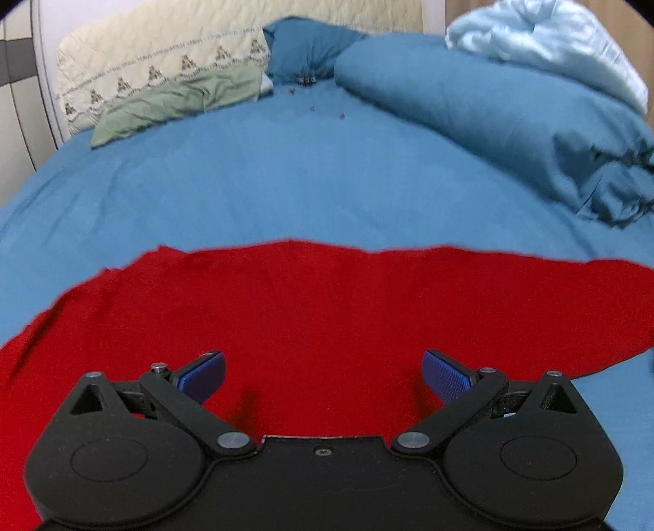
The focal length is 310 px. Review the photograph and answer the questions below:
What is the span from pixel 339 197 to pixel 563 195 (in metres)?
0.30

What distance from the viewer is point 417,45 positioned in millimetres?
536

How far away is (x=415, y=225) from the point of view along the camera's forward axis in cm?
30.9

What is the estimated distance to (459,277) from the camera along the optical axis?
23.2 centimetres

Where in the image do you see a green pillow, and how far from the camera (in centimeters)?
(180, 102), 78.3 centimeters

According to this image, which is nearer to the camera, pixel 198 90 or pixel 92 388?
pixel 92 388

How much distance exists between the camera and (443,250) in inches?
10.08

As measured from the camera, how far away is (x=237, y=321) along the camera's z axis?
0.22 m

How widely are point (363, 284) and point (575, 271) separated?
22.0cm

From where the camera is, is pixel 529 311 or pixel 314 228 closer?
pixel 529 311

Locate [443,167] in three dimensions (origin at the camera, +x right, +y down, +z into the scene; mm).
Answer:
(176, -169, 402)

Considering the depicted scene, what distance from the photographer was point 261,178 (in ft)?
1.34

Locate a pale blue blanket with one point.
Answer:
(548,49)

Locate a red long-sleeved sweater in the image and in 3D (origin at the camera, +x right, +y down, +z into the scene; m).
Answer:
(311, 311), at (-0.009, 0.021, 0.223)

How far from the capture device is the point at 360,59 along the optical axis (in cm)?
67.5

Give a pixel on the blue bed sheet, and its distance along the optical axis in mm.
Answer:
(286, 180), 399 mm

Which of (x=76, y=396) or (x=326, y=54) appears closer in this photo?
(x=76, y=396)

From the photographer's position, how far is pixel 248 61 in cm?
103.1

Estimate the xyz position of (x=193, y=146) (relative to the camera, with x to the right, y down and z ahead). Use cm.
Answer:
(-27.8, -29.2, 56.2)

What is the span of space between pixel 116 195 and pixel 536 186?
0.66 metres

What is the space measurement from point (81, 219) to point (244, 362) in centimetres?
43.2
